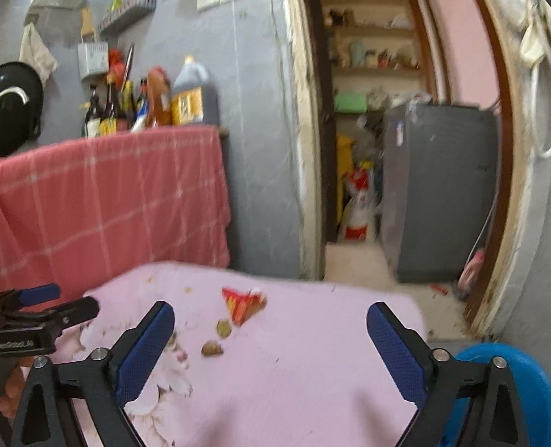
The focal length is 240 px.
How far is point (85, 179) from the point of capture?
0.902 feet

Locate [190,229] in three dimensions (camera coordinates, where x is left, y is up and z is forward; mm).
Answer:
(197, -13, 541)

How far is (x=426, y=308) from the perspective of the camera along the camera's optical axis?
0.866 metres

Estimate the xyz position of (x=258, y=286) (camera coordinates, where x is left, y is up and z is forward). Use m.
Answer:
(0.022, -0.085, 0.322)

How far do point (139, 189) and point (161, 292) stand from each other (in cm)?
20.0

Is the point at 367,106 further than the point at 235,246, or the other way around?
the point at 367,106

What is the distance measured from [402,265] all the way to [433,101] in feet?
4.174

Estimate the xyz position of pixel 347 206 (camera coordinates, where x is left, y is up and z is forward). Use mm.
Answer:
(-475, 118, 1550)

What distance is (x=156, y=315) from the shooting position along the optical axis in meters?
0.088

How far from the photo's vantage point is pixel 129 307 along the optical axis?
0.866 ft

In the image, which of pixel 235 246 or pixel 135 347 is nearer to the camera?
pixel 135 347

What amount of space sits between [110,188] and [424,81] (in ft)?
6.678

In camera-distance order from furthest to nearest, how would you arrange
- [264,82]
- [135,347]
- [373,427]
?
1. [264,82]
2. [373,427]
3. [135,347]

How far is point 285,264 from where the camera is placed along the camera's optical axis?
0.774 m

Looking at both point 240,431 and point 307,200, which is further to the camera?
point 307,200

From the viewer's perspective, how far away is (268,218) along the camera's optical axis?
0.736m

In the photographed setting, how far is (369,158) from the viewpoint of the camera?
145.8 centimetres

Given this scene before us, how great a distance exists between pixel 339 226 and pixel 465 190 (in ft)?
3.021

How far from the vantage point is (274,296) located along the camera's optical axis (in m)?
0.296

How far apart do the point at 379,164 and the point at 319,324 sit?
56.21 inches

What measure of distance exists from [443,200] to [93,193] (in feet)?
3.784

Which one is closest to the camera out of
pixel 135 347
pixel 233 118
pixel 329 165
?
pixel 135 347

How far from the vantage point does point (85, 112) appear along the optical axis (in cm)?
61.9
